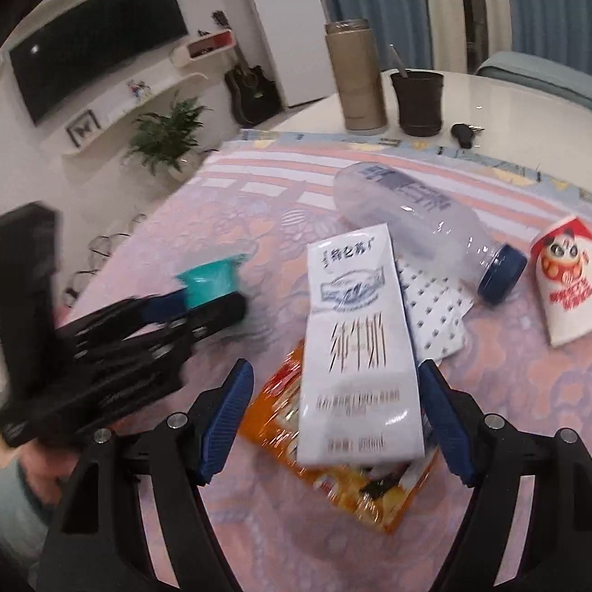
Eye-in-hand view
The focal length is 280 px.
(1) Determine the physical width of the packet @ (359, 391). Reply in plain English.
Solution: It's about 5.1 cm across.
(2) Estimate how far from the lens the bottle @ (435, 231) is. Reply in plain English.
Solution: The bottle @ (435, 231) sits about 16.4 cm away.
